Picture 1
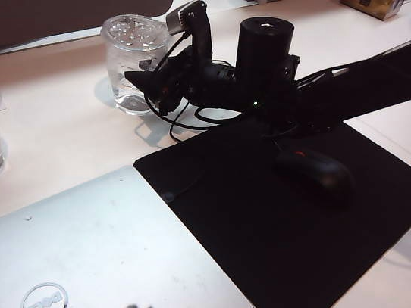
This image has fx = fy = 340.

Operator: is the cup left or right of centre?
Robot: Left
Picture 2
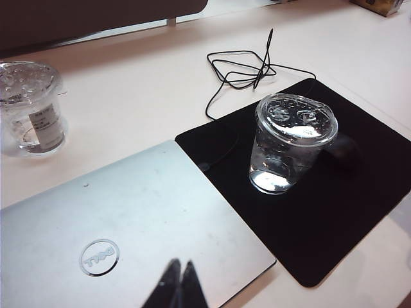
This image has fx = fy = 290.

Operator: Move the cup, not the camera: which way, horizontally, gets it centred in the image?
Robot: Left
